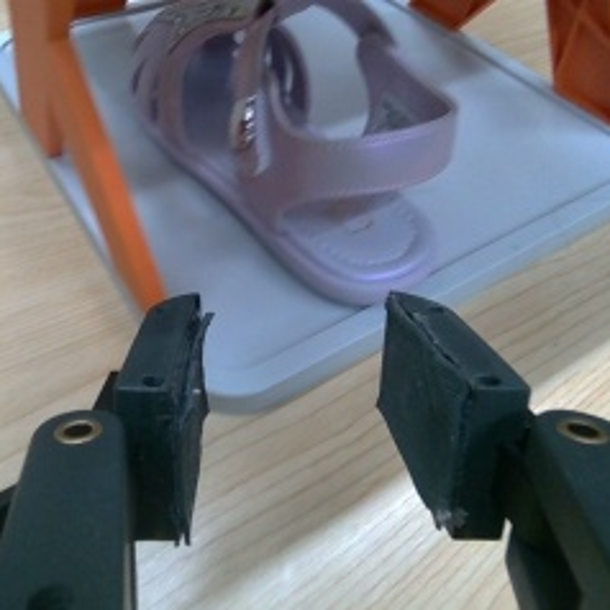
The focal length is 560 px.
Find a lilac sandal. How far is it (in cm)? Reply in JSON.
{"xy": [308, 185], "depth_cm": 16.5}
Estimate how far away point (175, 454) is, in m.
0.076
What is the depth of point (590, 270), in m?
0.217
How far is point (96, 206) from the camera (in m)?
0.177
